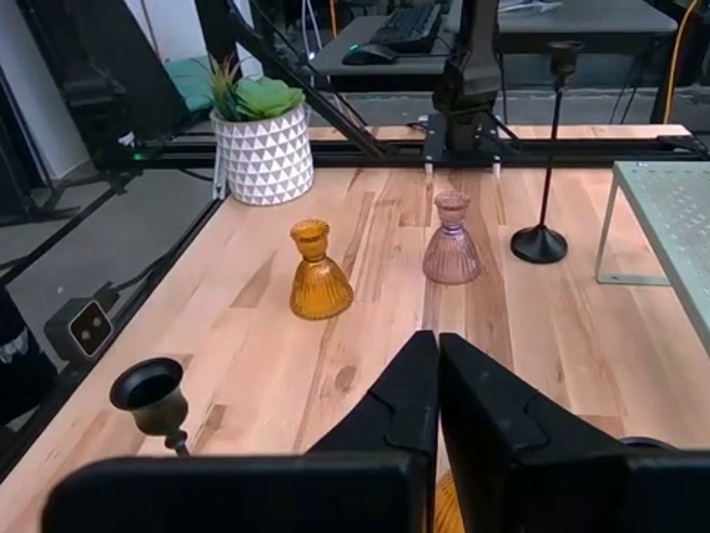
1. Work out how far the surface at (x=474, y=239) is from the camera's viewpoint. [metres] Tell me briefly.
The distance between the lens and the surface at (x=474, y=239) is 0.614 m.
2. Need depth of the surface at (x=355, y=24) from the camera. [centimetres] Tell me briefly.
The camera is separated from the surface at (x=355, y=24) by 149.4 cm.
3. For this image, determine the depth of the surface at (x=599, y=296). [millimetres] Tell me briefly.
From the viewpoint of this photo, the surface at (x=599, y=296) is 500 mm away.
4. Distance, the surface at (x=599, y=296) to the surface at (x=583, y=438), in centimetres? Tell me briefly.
Straight-line distance, the surface at (x=599, y=296) to the surface at (x=583, y=438): 50.3 cm.
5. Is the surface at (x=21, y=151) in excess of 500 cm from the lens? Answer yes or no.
No.
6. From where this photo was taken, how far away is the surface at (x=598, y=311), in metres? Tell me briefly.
From the lens, the surface at (x=598, y=311) is about 0.483 m away.
